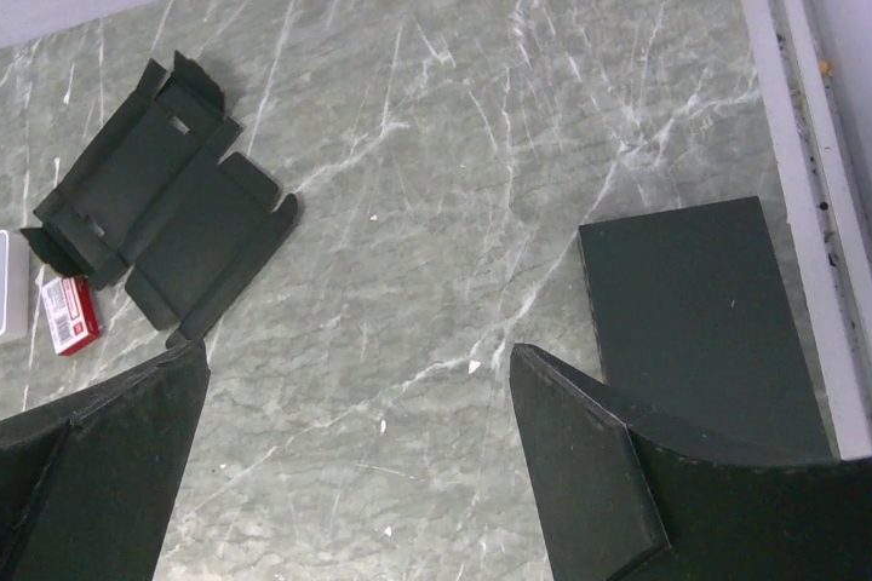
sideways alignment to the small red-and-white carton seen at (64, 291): left by 275mm
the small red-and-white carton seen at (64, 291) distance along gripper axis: 214mm
